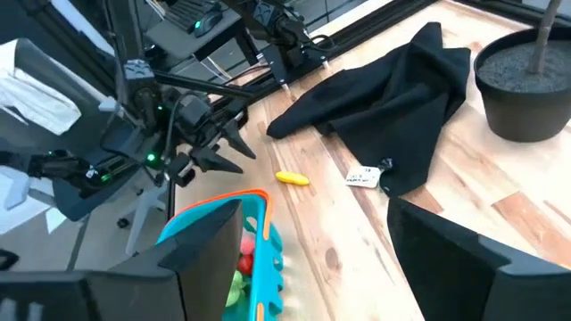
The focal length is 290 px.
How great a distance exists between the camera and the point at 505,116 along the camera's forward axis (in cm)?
34.8

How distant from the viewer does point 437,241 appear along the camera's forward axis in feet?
0.245

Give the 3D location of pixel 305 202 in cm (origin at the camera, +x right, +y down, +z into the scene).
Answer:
(2.3, 6.5, 45.3)

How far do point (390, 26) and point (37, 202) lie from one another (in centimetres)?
341.3

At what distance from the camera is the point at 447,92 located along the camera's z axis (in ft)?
1.483

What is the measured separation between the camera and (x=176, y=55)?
3.260ft

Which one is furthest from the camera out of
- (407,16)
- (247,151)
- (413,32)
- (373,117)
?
(407,16)

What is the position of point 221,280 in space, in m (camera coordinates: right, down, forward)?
(-0.020, 0.035, 0.083)

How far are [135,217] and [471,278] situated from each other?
6.693 feet

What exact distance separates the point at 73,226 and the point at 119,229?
2.050 ft

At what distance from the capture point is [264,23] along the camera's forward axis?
1.912ft

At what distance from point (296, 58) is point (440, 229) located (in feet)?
2.120

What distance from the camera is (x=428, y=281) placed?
0.079m

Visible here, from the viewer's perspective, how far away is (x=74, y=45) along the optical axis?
21.45 inches

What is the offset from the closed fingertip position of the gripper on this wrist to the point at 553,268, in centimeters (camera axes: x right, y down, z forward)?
(4.2, 0.3, -5.2)

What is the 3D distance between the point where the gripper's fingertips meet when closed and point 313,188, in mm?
357

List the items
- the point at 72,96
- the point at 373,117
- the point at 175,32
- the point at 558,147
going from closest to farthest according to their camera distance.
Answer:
the point at 558,147
the point at 373,117
the point at 175,32
the point at 72,96

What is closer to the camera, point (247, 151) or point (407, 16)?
point (247, 151)

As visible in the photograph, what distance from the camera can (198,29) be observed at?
101.0cm

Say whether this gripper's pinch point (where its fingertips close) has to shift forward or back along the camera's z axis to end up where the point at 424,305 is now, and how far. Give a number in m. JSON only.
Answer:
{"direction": "back", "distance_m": 0.026}

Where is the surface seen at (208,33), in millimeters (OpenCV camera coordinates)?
(-289, -449, 1011)

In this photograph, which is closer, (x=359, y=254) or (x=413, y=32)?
(x=359, y=254)

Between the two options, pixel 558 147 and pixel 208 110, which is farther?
pixel 208 110

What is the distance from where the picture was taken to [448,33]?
57.2cm

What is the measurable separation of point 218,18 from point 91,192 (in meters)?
0.720

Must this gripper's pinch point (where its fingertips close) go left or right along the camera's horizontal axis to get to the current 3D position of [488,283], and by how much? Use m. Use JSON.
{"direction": "right", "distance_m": 0.030}

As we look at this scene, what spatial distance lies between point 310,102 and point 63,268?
231.7 centimetres
